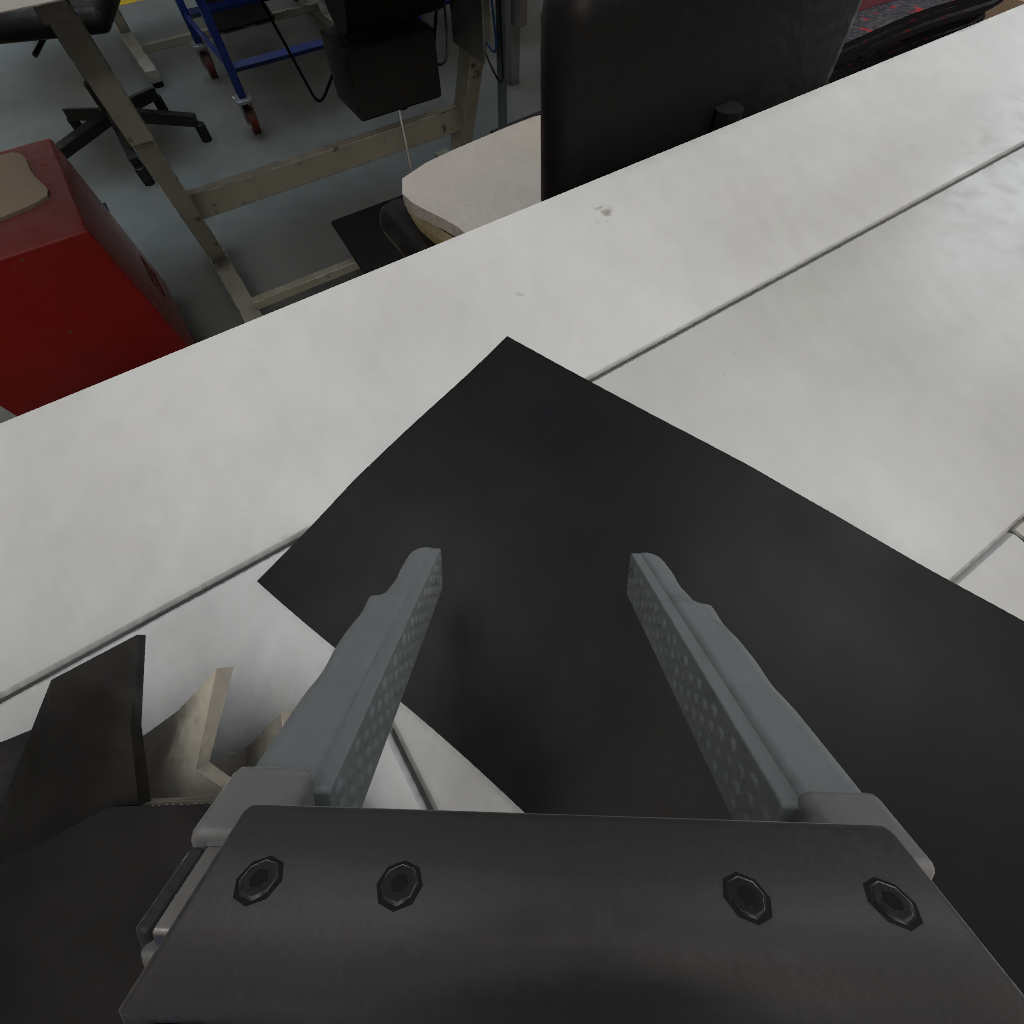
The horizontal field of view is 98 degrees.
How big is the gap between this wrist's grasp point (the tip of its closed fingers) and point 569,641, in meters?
0.052

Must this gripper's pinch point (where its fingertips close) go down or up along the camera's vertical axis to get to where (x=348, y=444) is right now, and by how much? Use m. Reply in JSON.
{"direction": "up", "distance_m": 0.060}

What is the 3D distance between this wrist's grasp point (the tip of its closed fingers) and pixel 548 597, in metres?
0.047

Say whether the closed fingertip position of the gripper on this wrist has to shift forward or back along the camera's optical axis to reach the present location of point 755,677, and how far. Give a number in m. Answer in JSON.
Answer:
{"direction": "back", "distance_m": 0.070}

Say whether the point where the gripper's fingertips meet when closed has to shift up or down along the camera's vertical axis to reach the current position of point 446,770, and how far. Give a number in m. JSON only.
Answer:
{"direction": "down", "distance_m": 0.083}

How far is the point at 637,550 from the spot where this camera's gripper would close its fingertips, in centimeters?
7.5

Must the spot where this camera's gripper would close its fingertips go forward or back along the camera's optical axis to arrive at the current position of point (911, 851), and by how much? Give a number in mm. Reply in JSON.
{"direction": "back", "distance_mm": 107}

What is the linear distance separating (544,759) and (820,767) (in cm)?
12.7

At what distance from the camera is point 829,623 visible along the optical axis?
0.203 m

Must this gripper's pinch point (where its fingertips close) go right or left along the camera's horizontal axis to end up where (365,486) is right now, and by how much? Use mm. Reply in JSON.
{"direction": "left", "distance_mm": 86}

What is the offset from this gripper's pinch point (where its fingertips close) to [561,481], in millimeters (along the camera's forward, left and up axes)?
(68, -18, 39)

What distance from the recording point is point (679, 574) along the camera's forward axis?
21.3 cm

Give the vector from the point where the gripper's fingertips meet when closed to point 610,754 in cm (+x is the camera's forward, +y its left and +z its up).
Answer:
(1.4, -3.2, -7.7)

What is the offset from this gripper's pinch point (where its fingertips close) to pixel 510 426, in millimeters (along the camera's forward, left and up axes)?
(84, 9, 71)

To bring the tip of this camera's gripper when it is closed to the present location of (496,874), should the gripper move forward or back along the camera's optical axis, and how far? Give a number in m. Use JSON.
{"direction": "back", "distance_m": 0.118}

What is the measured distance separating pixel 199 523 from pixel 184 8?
2.770m

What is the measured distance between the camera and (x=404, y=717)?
0.188 m

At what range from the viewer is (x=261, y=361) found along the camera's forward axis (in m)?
0.273

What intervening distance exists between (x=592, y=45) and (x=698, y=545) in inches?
14.22

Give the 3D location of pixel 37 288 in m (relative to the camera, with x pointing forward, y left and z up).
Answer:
(0.880, 0.948, 0.447)
